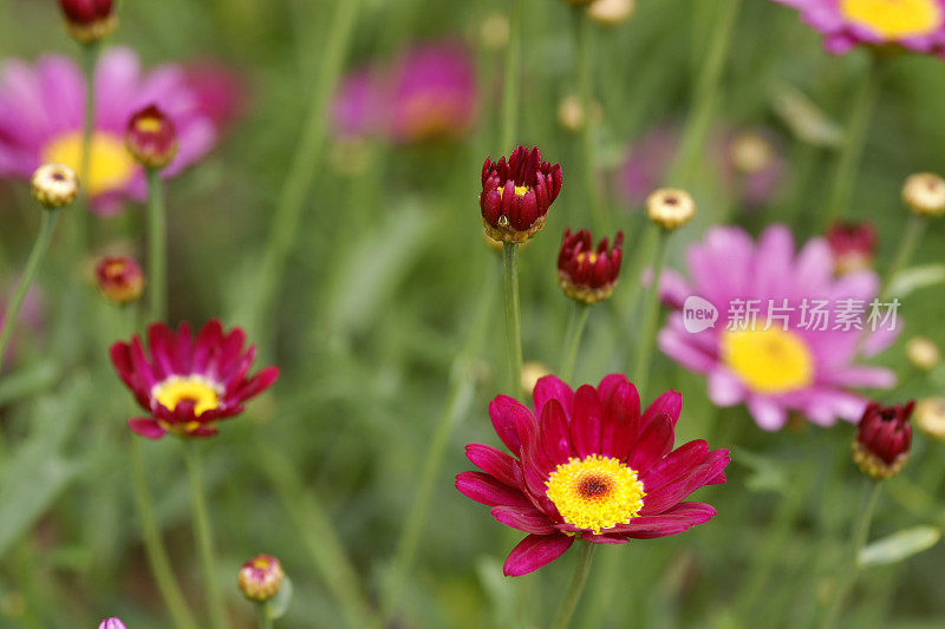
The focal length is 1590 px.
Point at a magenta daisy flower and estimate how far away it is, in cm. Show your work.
Position in the image: (588, 469)
Edge pixels: (456, 478), (730, 459)
Span in pixels = √((730 - 456)² + (478 - 459)²) = 275 px
Real span ≈ 4.4 cm
Distance from the camera = focal length · real span / span in pixels = 1590 · 4.4 / 275 = 25.4 cm
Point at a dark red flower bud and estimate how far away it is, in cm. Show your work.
Position in the image: (517, 195)
Edge pixels: (497, 240), (538, 149)
Span in pixels = √((538 - 497)² + (240 - 149)²) = 100 px
Real span ≈ 1.6 cm
Distance from the camera = focal length · real span / span in pixels = 1590 · 1.6 / 100 = 25.4 cm
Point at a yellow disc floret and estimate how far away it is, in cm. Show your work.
Position in the image: (595, 492)
Edge pixels: (546, 484), (643, 498)
Span in pixels = √((643 - 546)² + (498 - 484)²) = 98 px
Real span ≈ 1.6 cm
Distance from the camera = focal length · real span / span in pixels = 1590 · 1.6 / 98 = 26.0 cm
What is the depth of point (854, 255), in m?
0.364
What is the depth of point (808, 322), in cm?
35.9
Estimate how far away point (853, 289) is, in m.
0.358
